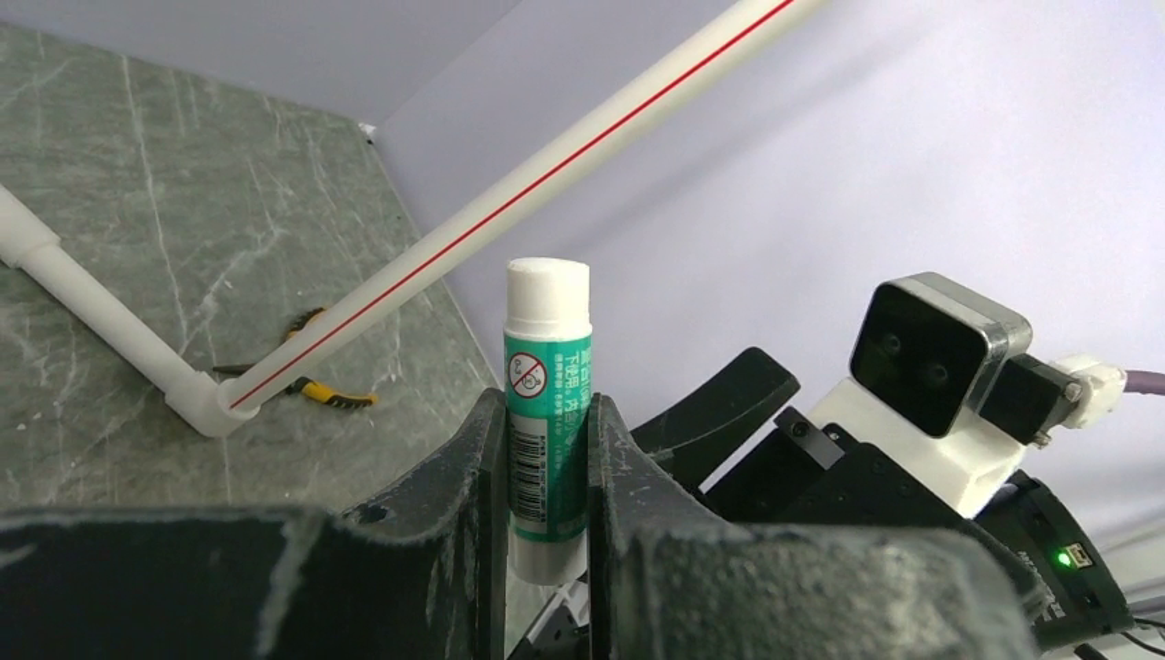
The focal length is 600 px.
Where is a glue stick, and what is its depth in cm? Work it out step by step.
Pixel: (547, 282)
Opposite edges: (548, 259), (548, 585)
Apparent size = 585 - 259 = 326 px
Actual size ≈ 7.1 cm
Distance from the camera = focal length * actual size / apparent size = 600 * 7.1 / 326 = 13.1 cm
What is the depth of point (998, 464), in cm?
18.8
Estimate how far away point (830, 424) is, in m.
0.214
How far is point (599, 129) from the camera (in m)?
0.300
